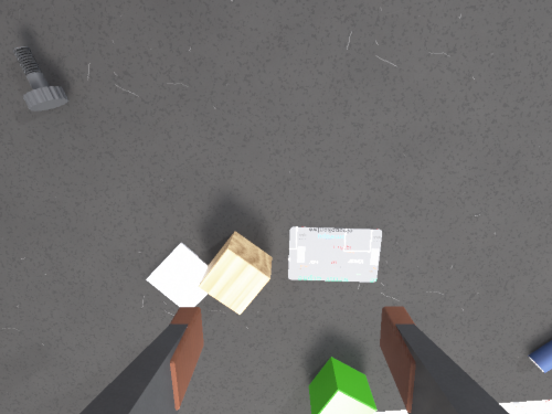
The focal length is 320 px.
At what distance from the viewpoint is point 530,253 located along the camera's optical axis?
11.85 inches

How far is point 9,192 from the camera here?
29.5cm

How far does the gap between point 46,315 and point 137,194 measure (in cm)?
16.6

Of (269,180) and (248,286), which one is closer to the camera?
(248,286)

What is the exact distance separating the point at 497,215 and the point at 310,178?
6.89 inches

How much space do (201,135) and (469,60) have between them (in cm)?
23.1

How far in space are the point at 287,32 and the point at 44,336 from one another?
14.97 inches

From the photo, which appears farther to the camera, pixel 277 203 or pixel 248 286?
pixel 277 203

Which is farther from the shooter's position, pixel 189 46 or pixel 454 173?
pixel 454 173

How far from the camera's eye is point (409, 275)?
0.309m

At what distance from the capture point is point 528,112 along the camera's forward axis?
0.268 m

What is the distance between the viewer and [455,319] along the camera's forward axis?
32.1 centimetres

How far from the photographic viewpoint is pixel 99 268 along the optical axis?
314mm

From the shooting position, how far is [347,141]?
0.278 m

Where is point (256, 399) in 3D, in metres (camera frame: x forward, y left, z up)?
(0.351, 0.021, -0.210)

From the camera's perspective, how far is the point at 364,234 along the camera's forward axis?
0.298 metres

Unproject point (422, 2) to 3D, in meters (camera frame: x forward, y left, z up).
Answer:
(0.249, -0.115, 0.160)

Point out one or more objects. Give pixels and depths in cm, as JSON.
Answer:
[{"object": "card", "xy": [333, 254], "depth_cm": 30.4}, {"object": "cube", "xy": [236, 273], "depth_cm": 26.4}, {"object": "bolt", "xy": [40, 87], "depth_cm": 25.2}, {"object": "tile", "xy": [180, 277], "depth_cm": 31.1}]
